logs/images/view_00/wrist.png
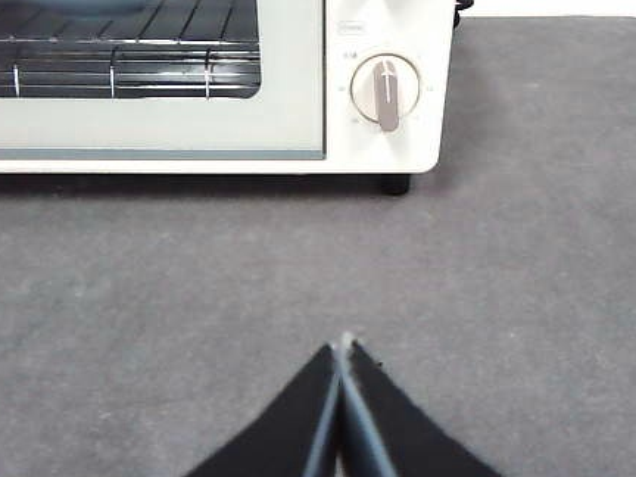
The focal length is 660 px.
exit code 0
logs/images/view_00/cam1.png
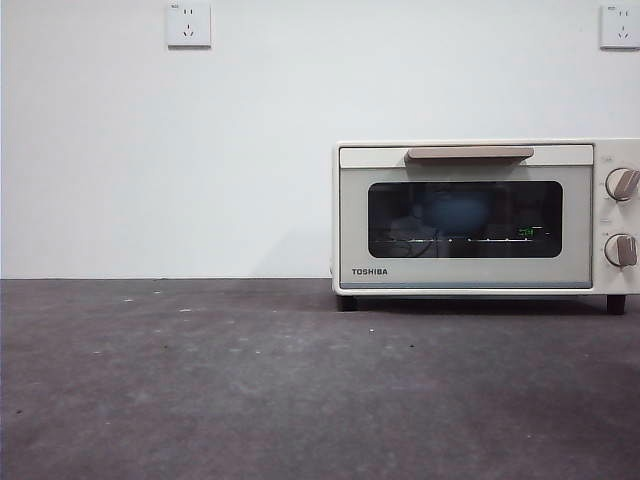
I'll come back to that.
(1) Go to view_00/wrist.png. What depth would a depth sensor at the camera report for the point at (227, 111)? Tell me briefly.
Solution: 36.4 centimetres, roughly.
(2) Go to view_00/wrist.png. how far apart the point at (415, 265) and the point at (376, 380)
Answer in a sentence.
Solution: They're about 24.6 centimetres apart.
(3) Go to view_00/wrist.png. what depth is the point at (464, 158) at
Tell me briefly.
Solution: Approximately 45.8 centimetres.
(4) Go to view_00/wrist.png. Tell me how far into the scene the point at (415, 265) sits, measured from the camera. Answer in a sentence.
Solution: I'd estimate 35.4 centimetres.
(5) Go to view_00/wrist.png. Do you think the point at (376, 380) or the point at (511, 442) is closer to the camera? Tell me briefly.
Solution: Should be the point at (376, 380).
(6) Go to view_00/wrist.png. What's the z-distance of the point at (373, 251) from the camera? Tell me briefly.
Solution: About 36.5 centimetres from the camera.
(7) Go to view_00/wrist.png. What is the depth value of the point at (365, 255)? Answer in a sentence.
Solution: That's 36.1 centimetres.
